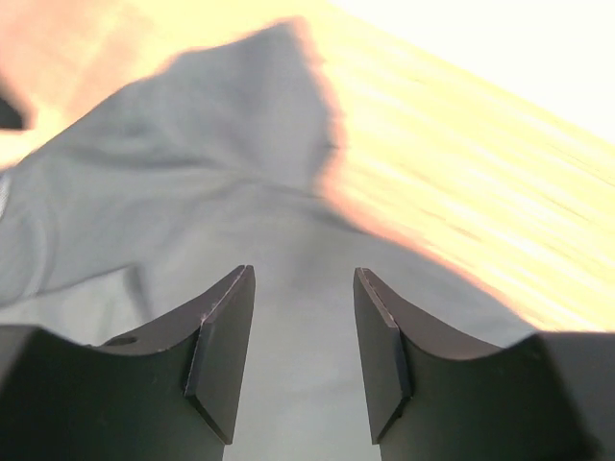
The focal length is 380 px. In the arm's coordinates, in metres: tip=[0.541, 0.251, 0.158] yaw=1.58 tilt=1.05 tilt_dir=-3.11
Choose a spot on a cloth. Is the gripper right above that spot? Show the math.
Cloth: at (180, 182)
Where the gripper would land: (309, 285)
Gap right in the image: about -0.102 m
Gap up in the image: about 0.079 m
Image right, in the arm's axes = (cos(yaw), sin(yaw)) = (cos(1.58), sin(1.58)) = (-0.009, 1.000)
Image up, in the arm's axes = (-sin(yaw), cos(yaw)) = (-1.000, -0.009)
Move = gap right * image right + gap up * image up = -0.102 * (-0.009, 1.000) + 0.079 * (-1.000, -0.009) = (-0.078, -0.103) m
Target = tip + move = (0.541, 0.251) + (-0.078, -0.103) = (0.463, 0.148) m
Length of the move = sqrt((-0.078)^2 + (-0.103)^2) = 0.129 m
Lined up (within 0.02 m)? 0.129 >= 0.02, so no
